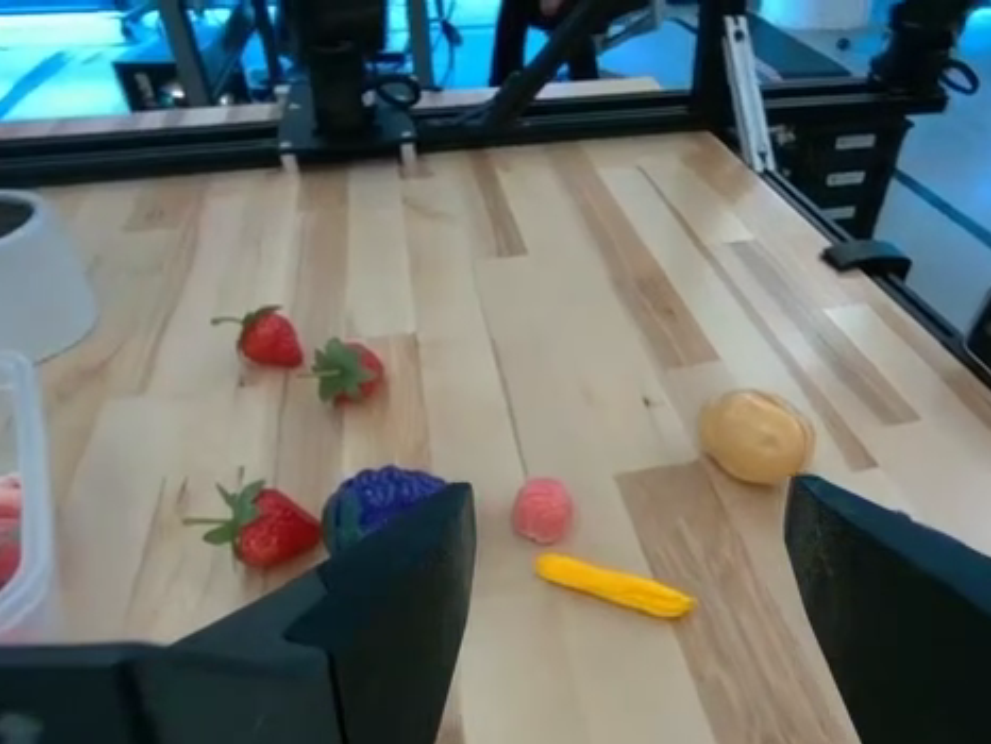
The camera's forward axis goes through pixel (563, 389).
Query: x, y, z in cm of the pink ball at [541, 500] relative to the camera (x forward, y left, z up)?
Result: (30.7, 1.0, -4.9)
